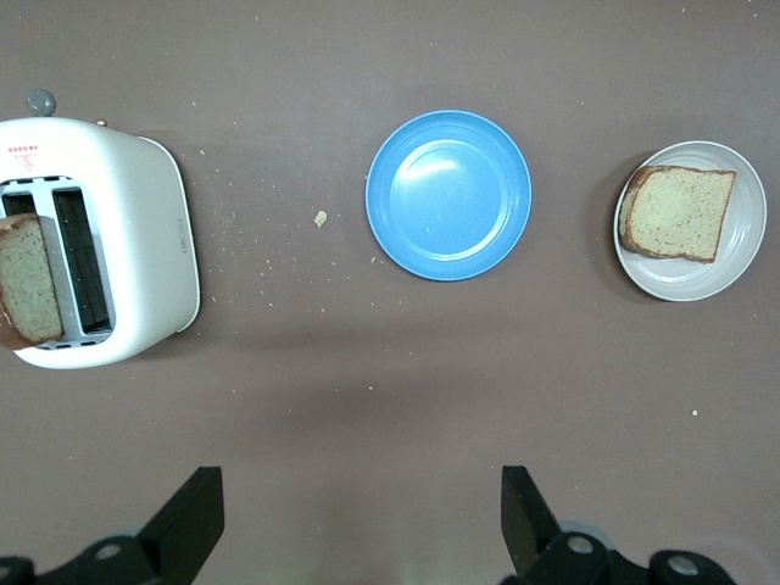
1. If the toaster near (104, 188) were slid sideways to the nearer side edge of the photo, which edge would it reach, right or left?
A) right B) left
B
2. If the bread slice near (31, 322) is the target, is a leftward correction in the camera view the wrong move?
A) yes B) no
B
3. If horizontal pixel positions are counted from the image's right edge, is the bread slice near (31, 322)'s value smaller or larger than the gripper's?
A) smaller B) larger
B
